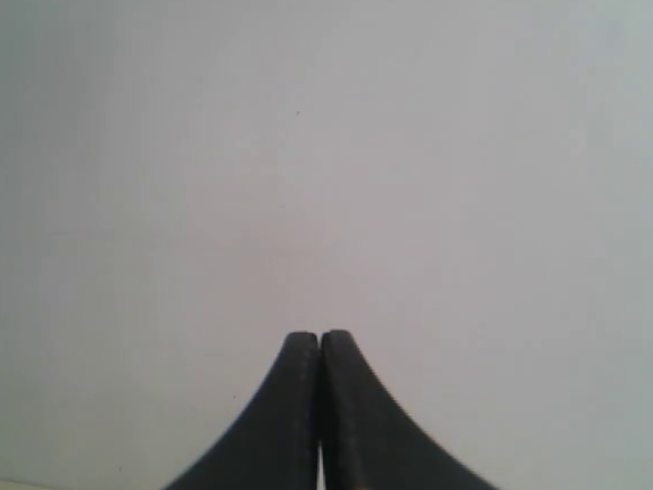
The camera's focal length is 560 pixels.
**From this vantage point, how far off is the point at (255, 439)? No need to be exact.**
8 centimetres

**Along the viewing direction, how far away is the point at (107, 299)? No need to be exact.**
72 centimetres

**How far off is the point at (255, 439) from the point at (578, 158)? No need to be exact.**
61 centimetres

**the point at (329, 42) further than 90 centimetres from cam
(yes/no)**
No

